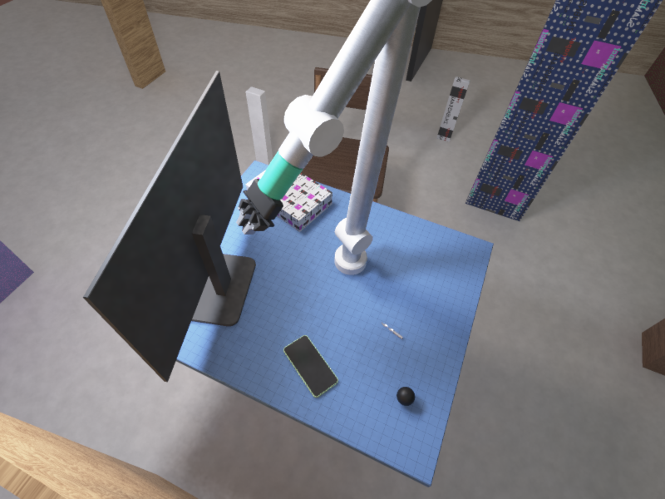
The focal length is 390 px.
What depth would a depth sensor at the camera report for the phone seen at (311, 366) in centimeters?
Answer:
97.2 cm
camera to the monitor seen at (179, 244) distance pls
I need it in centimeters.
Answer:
81.0 cm
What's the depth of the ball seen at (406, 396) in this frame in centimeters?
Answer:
90.4 cm
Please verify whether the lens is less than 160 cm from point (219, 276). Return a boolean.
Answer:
true
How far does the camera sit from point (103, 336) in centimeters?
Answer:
197.0 cm
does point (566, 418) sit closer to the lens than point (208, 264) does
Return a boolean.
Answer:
false
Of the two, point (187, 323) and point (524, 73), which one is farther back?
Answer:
point (524, 73)
